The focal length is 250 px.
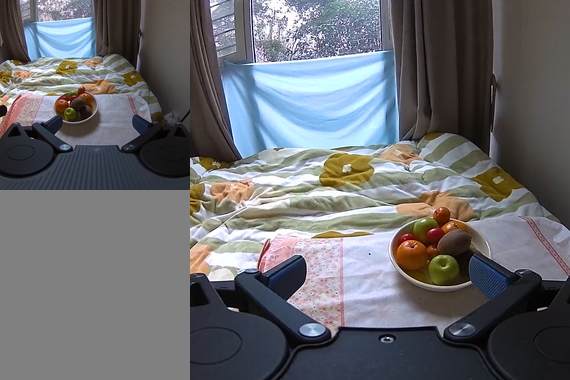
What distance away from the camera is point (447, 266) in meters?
0.396

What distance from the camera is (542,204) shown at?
111.0 cm

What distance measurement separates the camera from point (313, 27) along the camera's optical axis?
135.1 centimetres

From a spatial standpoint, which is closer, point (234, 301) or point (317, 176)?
point (234, 301)

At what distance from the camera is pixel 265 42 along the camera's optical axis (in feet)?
4.394

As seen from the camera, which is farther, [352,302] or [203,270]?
[203,270]

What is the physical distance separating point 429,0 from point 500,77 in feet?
2.064

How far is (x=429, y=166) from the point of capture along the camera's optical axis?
1.156 meters

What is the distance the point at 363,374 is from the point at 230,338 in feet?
0.119

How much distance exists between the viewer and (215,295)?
68 mm

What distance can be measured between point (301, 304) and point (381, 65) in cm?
148.6

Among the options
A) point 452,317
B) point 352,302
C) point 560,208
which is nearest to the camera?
point 452,317

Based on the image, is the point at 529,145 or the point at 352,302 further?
the point at 529,145

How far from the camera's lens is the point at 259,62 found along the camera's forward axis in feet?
4.575

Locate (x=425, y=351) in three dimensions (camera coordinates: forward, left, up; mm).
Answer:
(53, -11, -40)

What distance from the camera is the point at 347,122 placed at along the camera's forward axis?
1637mm

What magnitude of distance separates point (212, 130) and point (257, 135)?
33.8cm

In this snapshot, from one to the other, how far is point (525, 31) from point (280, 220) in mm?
1498

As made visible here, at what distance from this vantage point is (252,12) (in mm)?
1216

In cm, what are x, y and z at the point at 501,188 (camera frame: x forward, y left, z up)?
(99.9, -52.0, 1.0)

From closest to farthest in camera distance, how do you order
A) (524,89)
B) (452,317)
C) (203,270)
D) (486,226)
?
1. (452,317)
2. (486,226)
3. (203,270)
4. (524,89)

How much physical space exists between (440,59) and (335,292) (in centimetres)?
129.3

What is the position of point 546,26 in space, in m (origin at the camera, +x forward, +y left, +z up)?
(0.820, -0.780, 0.796)
